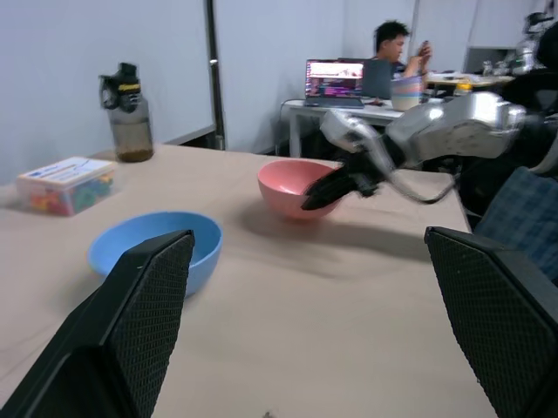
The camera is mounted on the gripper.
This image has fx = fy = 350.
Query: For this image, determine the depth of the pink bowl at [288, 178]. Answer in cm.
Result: ~58.1 centimetres.
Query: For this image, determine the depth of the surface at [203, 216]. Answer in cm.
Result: ~41.3 centimetres.
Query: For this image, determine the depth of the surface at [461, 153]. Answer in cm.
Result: ~39.1 centimetres.
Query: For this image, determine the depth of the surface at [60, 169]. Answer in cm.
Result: ~60.1 centimetres.
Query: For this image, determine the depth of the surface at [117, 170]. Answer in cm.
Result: ~64.0 centimetres.
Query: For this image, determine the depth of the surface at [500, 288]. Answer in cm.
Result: ~6.9 centimetres.
